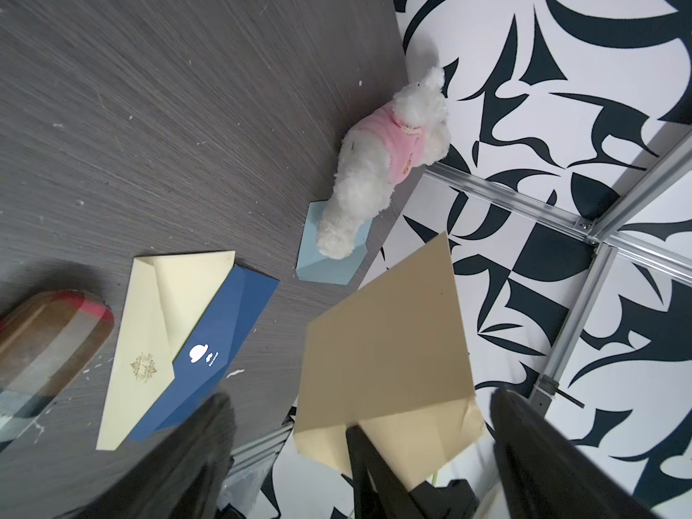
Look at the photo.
the white plush toy @ x=399, y=140 less than 500 millimeters from the end effector fingertips
(Y/N)
Y
